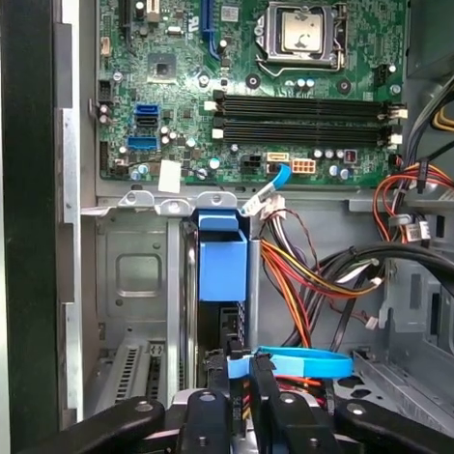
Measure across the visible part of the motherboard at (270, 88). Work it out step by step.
True size ≈ 24.6 cm
Endpoints: (98, 88), (401, 88)
Size in the image = 401 - 98 = 303 px
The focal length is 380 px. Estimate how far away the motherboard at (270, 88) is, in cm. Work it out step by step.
Distance = focal length · true size / size in the image = 380 · 24.6 / 303 = 30.9 cm
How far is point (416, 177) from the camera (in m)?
0.285
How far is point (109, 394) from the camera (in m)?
0.231
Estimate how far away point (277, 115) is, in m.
0.303
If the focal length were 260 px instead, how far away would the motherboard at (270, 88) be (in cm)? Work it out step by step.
Distance = focal length · true size / size in the image = 260 · 24.6 / 303 = 21.1 cm
